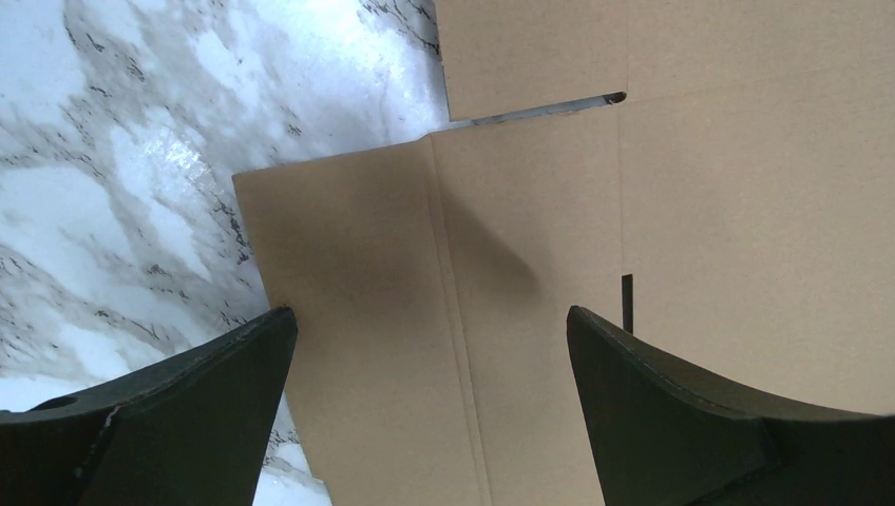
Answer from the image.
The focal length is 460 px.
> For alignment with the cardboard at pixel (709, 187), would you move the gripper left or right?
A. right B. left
A
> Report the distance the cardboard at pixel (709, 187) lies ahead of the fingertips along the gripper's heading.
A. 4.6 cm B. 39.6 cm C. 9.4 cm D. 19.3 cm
A
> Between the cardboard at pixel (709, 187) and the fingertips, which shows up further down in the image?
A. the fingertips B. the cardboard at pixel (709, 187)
A
